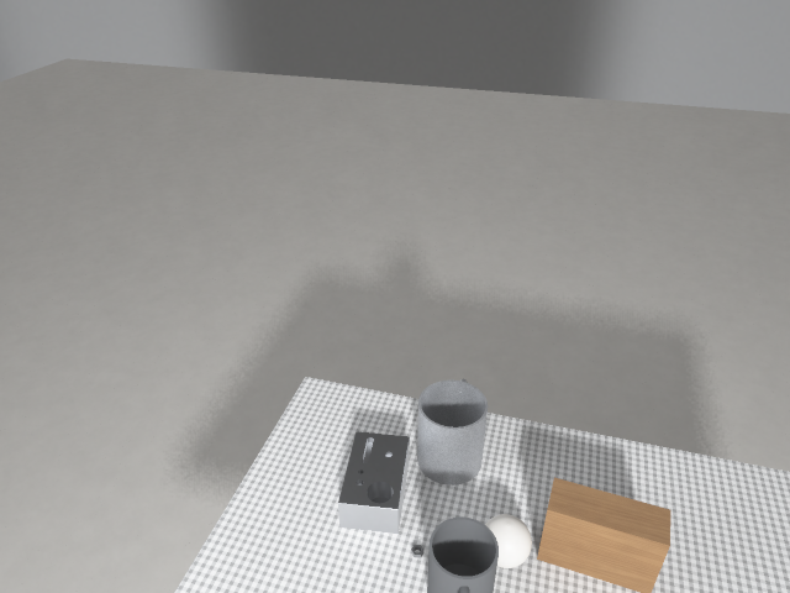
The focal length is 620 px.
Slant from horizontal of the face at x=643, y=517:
0°
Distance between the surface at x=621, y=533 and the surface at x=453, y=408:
26.7 centimeters
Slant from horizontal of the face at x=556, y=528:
90°
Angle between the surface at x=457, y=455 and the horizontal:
90°
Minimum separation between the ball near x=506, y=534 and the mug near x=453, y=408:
8.1 centimeters
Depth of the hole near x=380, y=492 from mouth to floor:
2.9 centimeters
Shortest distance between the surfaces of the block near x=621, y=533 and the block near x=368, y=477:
16.2 centimeters
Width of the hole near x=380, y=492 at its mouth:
3.1 centimeters
